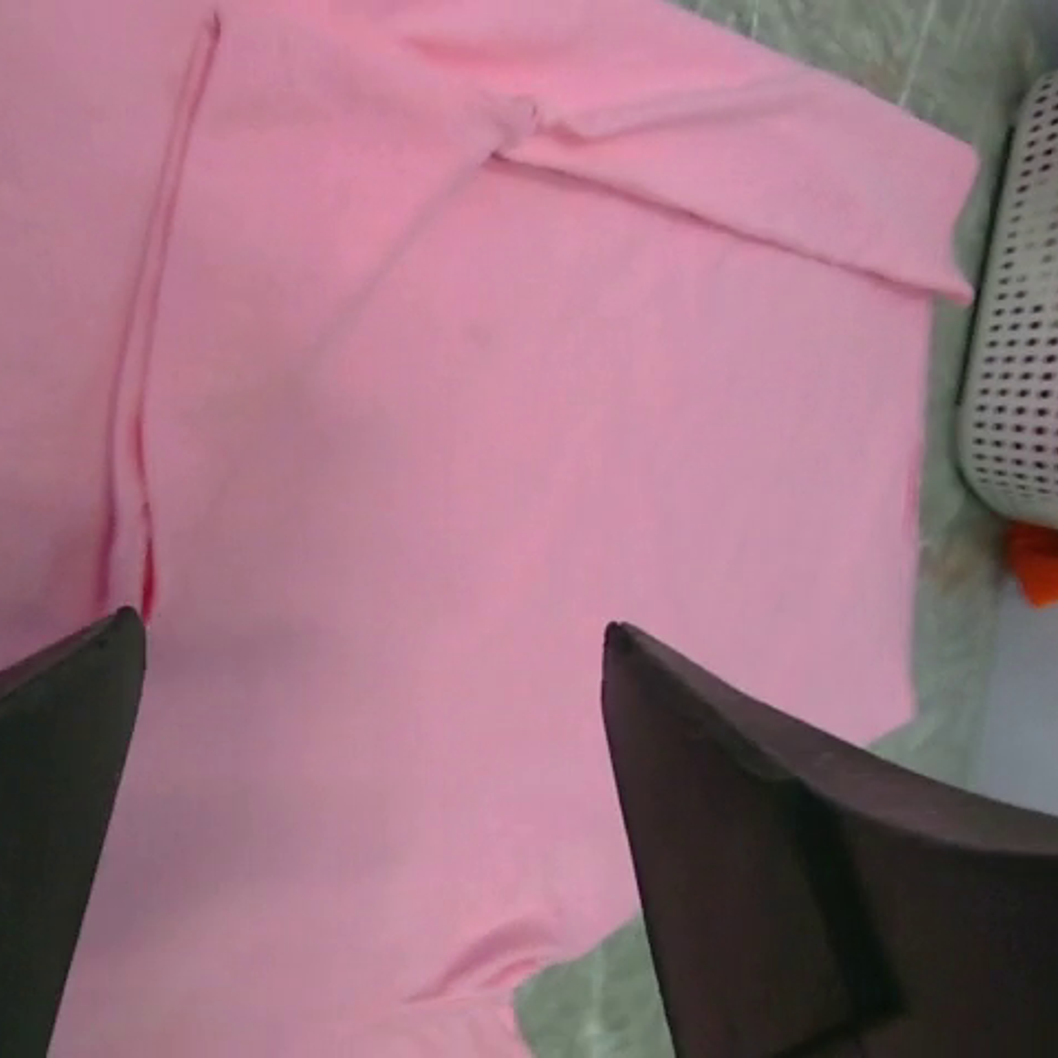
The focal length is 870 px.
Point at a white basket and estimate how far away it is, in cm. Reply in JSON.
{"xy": [1032, 419], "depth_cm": 54.6}
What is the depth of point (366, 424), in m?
0.259
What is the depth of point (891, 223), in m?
0.477
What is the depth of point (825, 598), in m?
0.483
